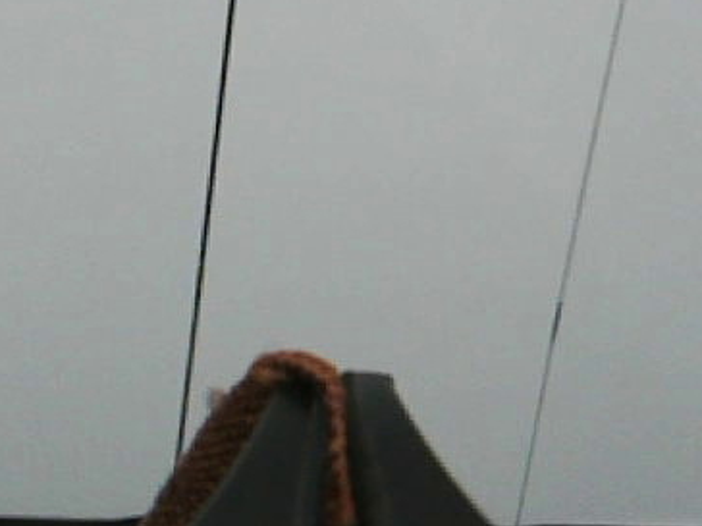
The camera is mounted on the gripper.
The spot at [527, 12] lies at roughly 84.9 centimeters from the camera.
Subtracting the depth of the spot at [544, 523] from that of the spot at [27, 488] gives -16.0 centimeters.
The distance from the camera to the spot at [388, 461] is 9.5 centimeters.
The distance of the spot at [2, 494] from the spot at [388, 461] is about 88.5 centimeters.
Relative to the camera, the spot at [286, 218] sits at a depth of 86.6 centimeters.
